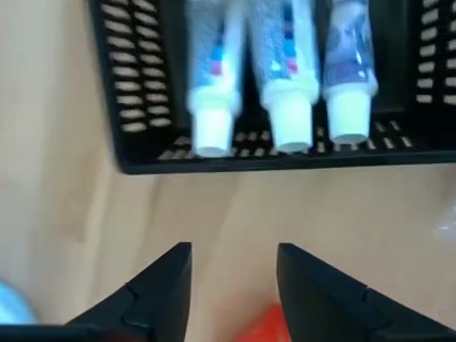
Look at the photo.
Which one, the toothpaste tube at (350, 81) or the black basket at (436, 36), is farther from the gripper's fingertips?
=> black basket
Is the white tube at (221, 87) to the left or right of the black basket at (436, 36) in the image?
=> left
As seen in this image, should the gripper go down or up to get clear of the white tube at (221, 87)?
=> down
